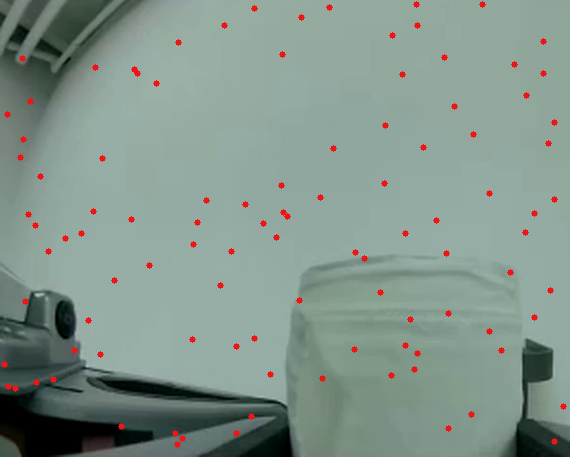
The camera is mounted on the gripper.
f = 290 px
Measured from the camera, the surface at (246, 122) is 49 centimetres away.
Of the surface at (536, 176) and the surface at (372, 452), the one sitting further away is the surface at (536, 176).
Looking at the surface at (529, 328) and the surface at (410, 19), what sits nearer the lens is the surface at (529, 328).
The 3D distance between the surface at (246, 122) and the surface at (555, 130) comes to 44 centimetres.
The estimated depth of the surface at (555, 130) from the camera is 23 centimetres.
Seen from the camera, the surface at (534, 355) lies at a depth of 12 centimetres.
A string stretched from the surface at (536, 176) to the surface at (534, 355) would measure 21 centimetres.
